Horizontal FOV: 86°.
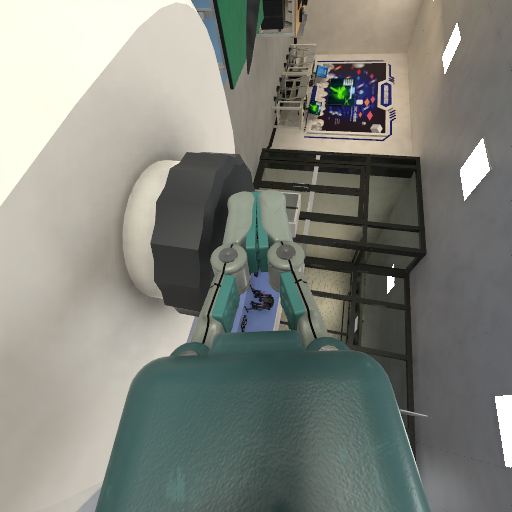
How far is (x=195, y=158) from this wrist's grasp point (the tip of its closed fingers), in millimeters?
45

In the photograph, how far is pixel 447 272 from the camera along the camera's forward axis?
390.2 centimetres

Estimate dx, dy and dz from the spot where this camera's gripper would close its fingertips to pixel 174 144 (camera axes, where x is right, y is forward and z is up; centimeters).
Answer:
(-4.8, 4.0, 4.9)

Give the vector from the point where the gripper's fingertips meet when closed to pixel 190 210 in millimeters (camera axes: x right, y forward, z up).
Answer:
(-28, -5, 3)

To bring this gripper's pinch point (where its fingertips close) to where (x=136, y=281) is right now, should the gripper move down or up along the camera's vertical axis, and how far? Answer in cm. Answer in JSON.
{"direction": "down", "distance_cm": 2.8}

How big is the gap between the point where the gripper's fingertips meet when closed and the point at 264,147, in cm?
702.9

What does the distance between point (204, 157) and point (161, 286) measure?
0.064 m

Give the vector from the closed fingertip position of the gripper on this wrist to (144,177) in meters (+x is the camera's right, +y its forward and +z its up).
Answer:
(-0.054, 0.013, 0.022)

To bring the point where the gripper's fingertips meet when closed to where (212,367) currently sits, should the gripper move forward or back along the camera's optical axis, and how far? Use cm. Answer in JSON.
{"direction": "back", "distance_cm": 6.1}

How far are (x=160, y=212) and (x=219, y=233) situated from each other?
0.088ft

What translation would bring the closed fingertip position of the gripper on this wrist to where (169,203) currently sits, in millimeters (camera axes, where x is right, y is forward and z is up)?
(-37, -3, 7)

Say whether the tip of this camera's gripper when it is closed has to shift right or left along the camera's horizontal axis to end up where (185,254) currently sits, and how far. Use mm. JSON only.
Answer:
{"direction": "left", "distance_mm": 30}

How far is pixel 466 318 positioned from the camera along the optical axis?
328.3 cm

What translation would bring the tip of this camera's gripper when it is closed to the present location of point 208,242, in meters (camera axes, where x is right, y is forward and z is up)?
(-0.021, -0.003, -0.010)

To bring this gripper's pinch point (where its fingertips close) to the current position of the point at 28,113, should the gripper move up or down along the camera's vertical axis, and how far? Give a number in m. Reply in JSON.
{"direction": "up", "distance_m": 0.029}

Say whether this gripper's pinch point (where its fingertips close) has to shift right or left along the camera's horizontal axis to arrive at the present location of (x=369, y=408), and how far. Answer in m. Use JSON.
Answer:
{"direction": "right", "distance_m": 0.020}

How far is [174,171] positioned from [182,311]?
0.072 m

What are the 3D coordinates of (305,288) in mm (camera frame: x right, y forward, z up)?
(15, 86, -10)

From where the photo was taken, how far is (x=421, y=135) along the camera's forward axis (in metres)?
5.853

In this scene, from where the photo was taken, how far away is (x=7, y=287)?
3.22 inches
